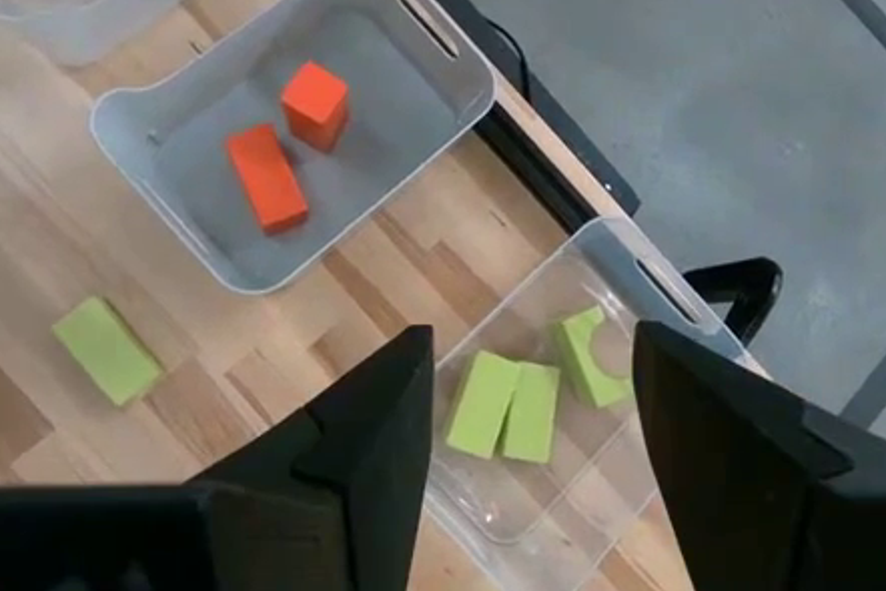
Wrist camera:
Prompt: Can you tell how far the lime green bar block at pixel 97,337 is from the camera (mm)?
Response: 387 millimetres

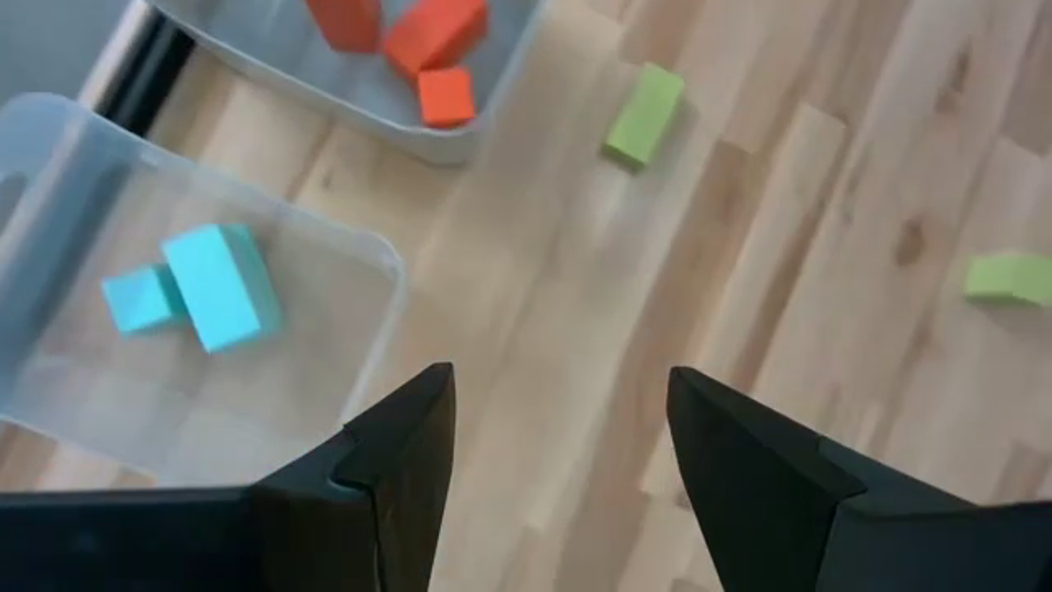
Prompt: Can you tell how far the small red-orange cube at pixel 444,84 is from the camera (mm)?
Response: 300 millimetres

